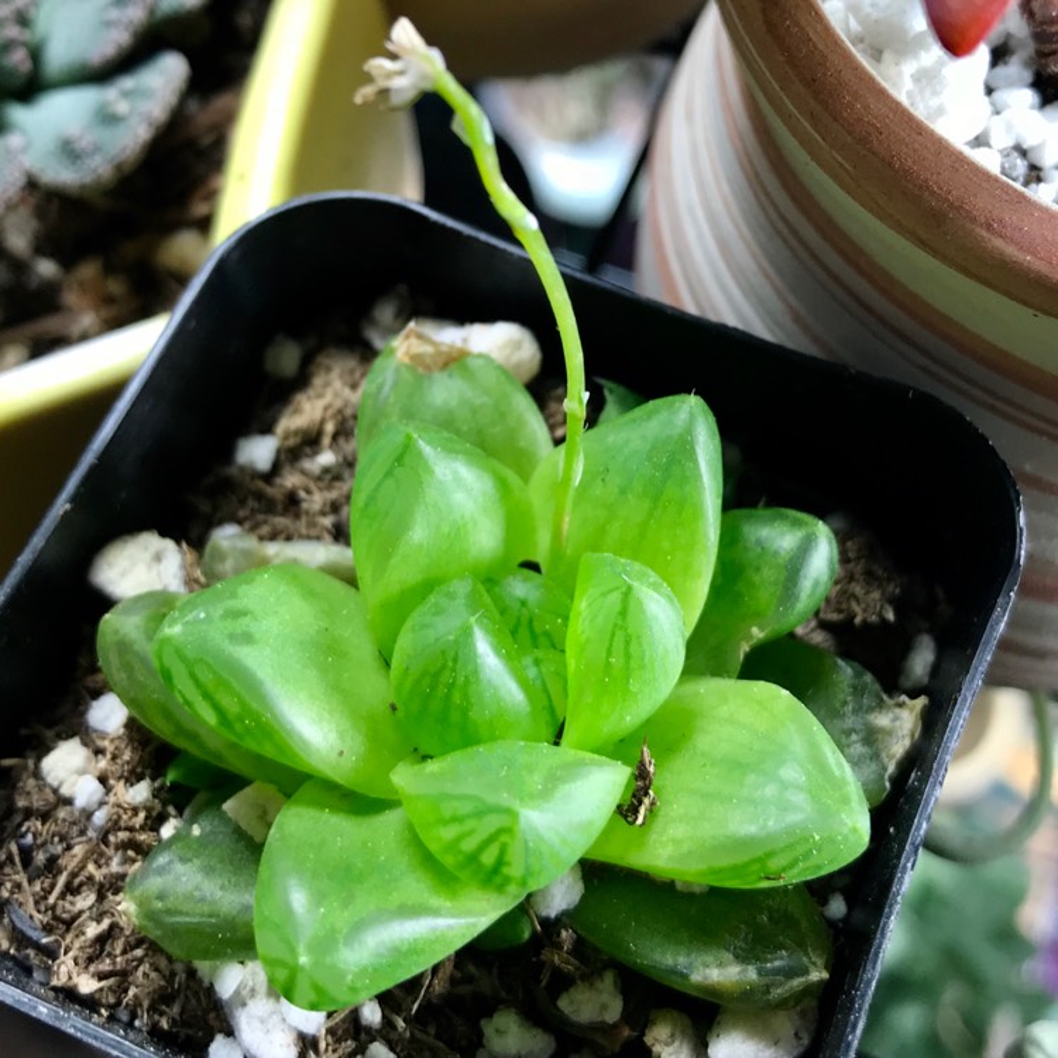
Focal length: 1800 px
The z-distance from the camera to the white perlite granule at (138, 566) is 173 millimeters.
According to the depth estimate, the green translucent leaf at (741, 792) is 141 millimeters from the camera.
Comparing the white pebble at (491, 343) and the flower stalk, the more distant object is the white pebble.
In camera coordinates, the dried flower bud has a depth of 122 millimeters.
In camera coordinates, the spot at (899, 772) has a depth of 159 millimeters.
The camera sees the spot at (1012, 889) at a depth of 236 millimeters.
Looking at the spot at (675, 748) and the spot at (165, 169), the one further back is the spot at (165, 169).
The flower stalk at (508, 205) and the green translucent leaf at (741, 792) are 49 millimeters apart.
